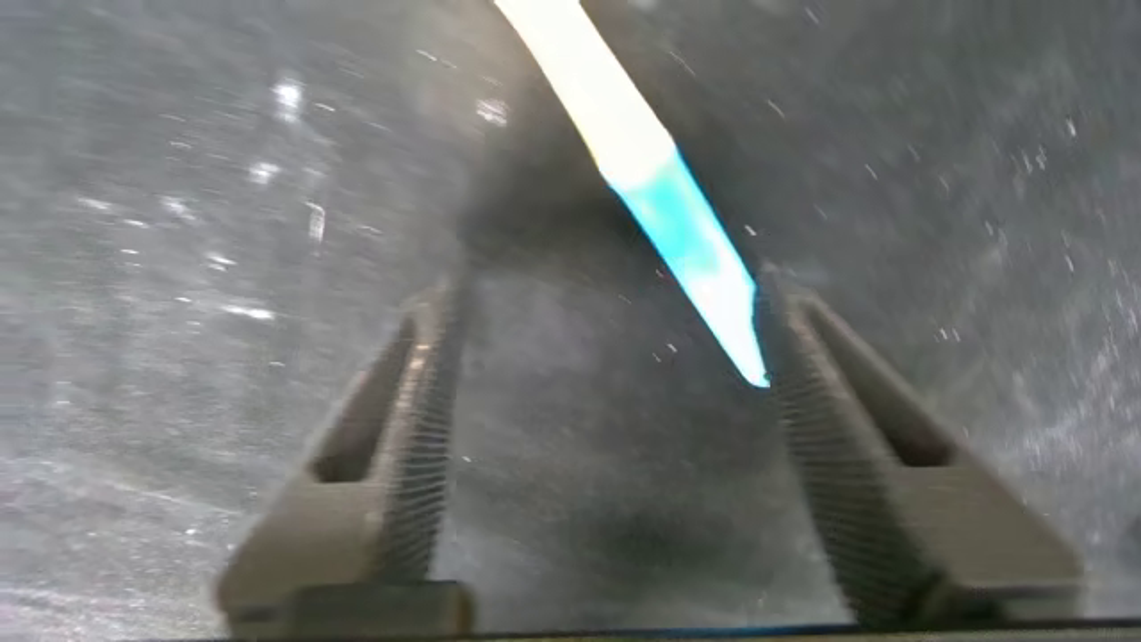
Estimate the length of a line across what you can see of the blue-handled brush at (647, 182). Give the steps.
Physical size: about 1.5 cm
Endpoints: (623, 199), (682, 159)
Size in pixels = sqrt((682 - 623)^2 + (199 - 159)^2) = 71 px
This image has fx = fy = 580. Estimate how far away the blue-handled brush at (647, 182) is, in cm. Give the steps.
Distance from the camera = focal length * physical size / size in pixels = 580 * 1.5 / 71 = 12.3 cm
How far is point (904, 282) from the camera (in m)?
0.136
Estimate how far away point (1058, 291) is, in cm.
13.9
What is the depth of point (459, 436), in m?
0.158
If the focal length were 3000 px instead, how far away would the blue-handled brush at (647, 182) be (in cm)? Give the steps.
Distance from the camera = focal length * physical size / size in pixels = 3000 * 1.5 / 71 = 63.4 cm
